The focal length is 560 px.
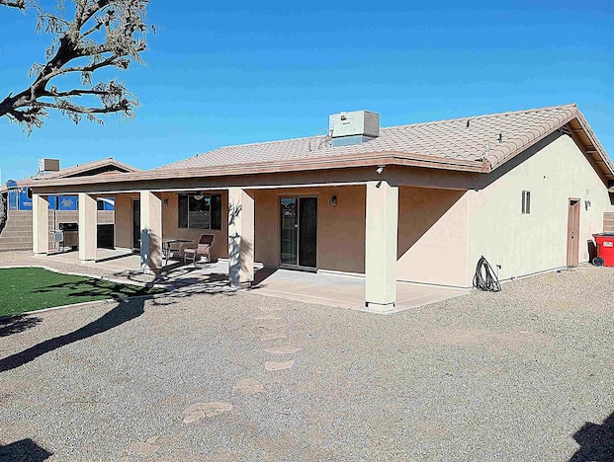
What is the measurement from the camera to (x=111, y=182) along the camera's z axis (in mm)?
16958

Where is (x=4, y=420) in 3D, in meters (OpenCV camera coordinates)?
(-2.80, 1.75, 5.15)

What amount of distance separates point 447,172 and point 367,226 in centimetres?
254

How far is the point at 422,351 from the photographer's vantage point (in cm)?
765

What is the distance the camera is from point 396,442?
15.4ft

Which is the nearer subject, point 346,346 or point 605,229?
point 346,346

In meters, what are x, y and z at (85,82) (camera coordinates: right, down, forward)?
(-2.89, -1.94, 7.27)

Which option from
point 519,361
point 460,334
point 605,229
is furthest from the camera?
point 605,229

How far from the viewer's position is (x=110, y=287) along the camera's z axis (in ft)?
43.4

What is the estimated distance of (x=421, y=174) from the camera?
35.8 feet

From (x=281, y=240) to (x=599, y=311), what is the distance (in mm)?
9003

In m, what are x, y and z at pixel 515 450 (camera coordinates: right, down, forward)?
(1.69, 1.78, 4.53)

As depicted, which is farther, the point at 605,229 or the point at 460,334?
the point at 605,229

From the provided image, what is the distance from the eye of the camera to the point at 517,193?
14.3 m

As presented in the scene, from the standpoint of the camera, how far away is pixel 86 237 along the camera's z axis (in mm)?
18511

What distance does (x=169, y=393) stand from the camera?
5.94m

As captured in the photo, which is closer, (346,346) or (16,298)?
(346,346)

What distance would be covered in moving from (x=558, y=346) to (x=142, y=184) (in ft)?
38.8

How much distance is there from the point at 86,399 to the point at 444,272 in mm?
9333

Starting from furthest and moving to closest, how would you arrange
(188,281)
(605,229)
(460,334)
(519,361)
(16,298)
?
(605,229) > (188,281) > (16,298) > (460,334) > (519,361)

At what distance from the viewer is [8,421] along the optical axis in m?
5.13

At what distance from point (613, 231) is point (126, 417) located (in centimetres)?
1906

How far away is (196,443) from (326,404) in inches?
58.5
